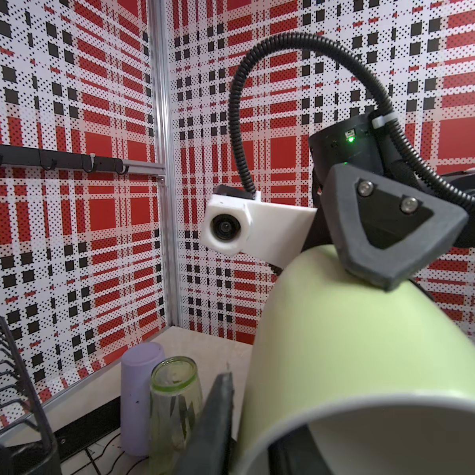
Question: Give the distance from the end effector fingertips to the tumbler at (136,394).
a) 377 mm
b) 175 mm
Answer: a

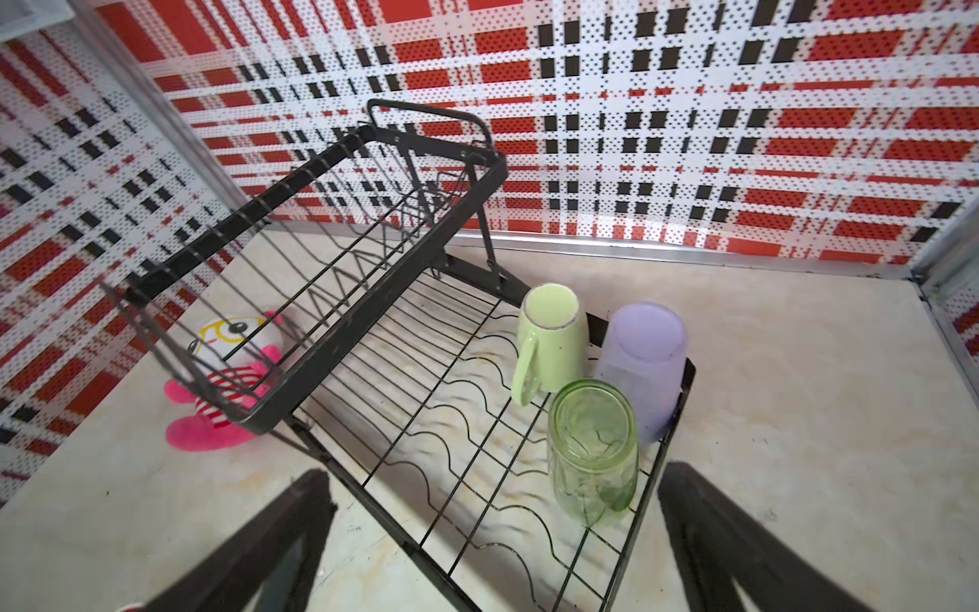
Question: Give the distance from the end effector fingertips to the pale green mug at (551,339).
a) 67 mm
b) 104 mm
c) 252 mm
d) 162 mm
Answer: c

